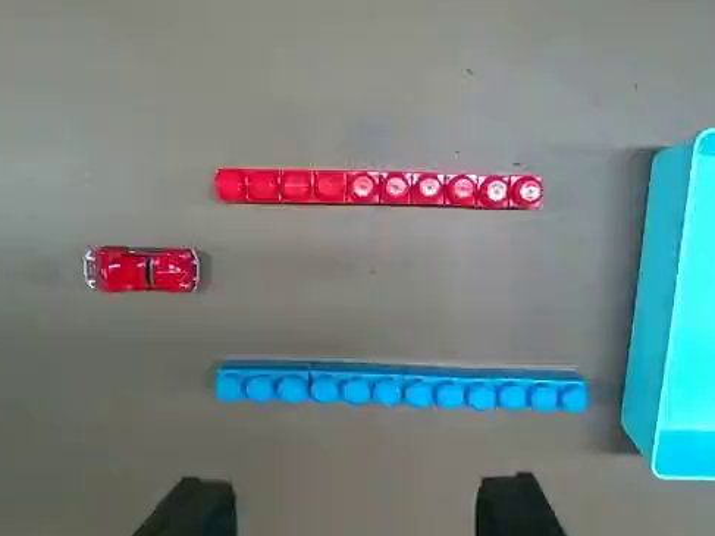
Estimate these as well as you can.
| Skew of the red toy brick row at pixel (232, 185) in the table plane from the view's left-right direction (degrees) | 1 degree |
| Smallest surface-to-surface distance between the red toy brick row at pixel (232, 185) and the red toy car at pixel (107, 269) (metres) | 0.064 meters |
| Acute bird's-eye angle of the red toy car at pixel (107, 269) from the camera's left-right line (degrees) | 0 degrees |
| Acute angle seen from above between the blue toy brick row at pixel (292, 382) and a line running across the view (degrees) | 2 degrees |
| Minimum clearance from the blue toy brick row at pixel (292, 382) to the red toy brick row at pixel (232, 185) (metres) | 0.162 meters |
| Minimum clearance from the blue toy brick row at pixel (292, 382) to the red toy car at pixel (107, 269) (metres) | 0.082 meters |
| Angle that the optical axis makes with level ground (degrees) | 83 degrees |
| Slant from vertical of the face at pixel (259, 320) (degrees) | 90 degrees |
